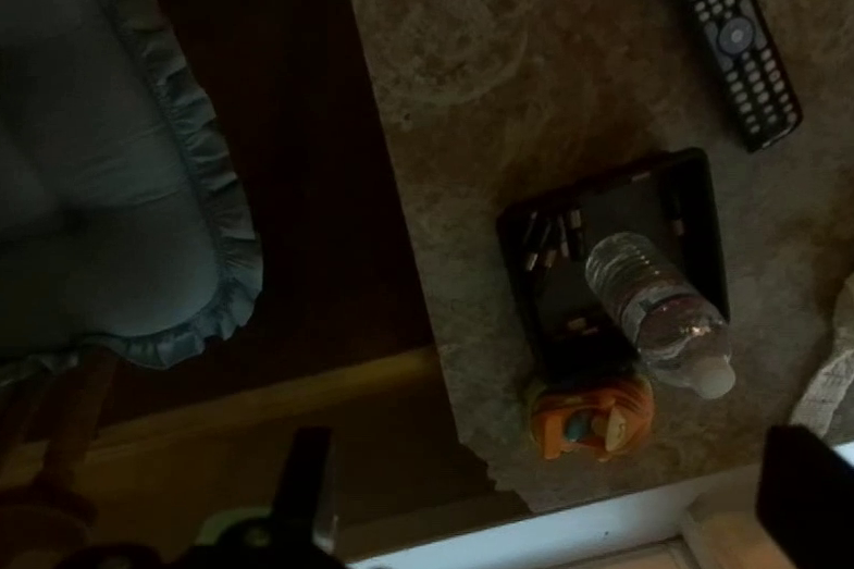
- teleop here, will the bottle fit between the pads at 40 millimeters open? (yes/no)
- No.
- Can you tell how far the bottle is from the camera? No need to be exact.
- Close to 572 millimeters.
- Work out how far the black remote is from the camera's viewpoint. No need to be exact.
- Maybe 581 millimeters.
